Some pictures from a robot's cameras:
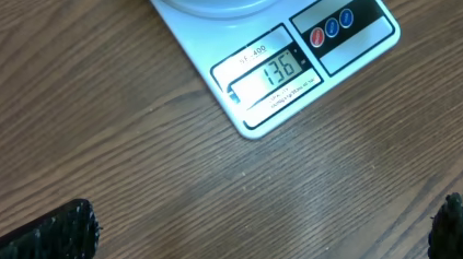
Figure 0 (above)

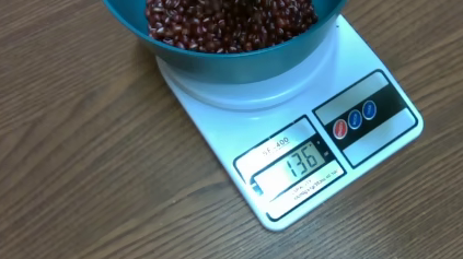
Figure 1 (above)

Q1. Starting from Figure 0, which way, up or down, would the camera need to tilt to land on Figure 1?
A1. up

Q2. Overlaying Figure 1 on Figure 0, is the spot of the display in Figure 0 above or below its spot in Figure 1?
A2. above

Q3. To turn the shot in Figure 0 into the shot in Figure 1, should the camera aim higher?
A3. yes

